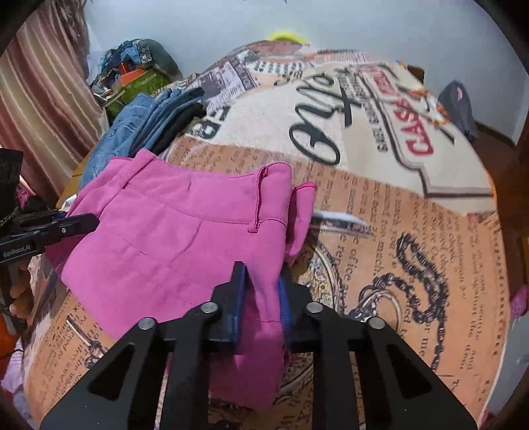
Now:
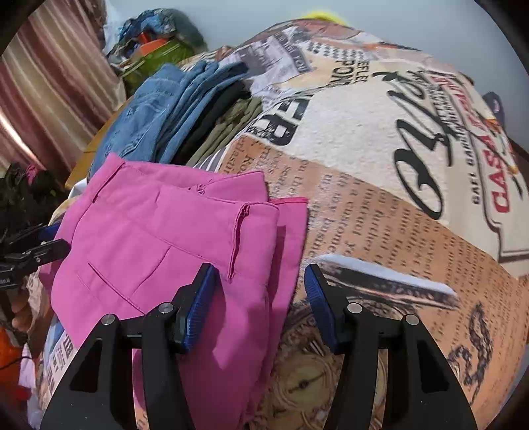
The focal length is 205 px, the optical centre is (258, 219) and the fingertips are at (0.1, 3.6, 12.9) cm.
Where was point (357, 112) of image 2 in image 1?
[266, 106]
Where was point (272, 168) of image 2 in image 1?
[202, 154]
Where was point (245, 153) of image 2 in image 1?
[184, 147]
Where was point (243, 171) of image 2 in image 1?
[183, 159]
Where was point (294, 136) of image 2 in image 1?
[218, 131]
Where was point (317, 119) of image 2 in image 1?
[235, 117]
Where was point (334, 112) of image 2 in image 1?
[248, 110]
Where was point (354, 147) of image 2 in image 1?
[258, 129]
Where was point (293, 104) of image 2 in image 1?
[219, 111]
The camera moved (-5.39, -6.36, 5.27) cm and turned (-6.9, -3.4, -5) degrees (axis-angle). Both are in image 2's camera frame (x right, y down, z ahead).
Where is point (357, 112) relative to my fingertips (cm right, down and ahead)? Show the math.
Same point in image 1: (266, 106)
Lens distortion: too large to triangulate
Depth by eye ≈ 14.8 cm
Right of the camera ≈ 8.7 cm
Down from the camera ≈ -9.4 cm
From the fingertips = (right, down, depth) - fingertips = (8.7, -9.4, 14.8) - (0.1, 3.6, 12.9) = (8.6, -13.0, 1.9) cm
Between the fingers? no
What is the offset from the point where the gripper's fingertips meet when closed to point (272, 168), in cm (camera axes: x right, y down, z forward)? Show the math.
Same point in image 1: (202, 154)
Lens distortion: too large to triangulate
Depth by eye ≈ 15.4 cm
Right of the camera = (x - centre x) * depth / focal length = (272 - 258) * 15.4 / 205 = 1.1 cm
Down from the camera = (y - centre y) * depth / focal length = (168 - 219) * 15.4 / 205 = -3.8 cm
From the fingertips = (right, down, depth) - fingertips = (1.1, -3.8, 15.4) - (0.1, 3.6, 12.9) = (1.0, -7.4, 2.5) cm
Between the fingers? no
